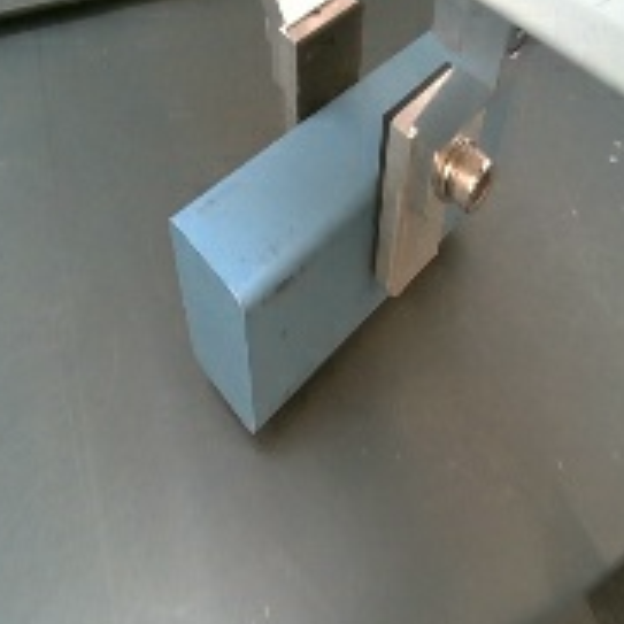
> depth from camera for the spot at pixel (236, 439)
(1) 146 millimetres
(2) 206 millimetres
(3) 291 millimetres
(1) 146 millimetres
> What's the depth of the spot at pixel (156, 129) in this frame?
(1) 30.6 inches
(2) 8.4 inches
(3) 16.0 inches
(2) 8.4 inches
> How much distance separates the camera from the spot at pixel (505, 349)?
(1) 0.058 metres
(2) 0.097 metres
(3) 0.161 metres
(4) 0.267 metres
(3) 0.161 metres
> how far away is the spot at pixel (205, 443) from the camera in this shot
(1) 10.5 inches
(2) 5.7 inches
(2) 5.7 inches
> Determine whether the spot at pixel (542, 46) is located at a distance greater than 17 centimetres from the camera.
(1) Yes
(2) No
(1) Yes
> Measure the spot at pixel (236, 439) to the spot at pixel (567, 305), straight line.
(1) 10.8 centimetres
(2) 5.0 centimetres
(1) 10.8 centimetres
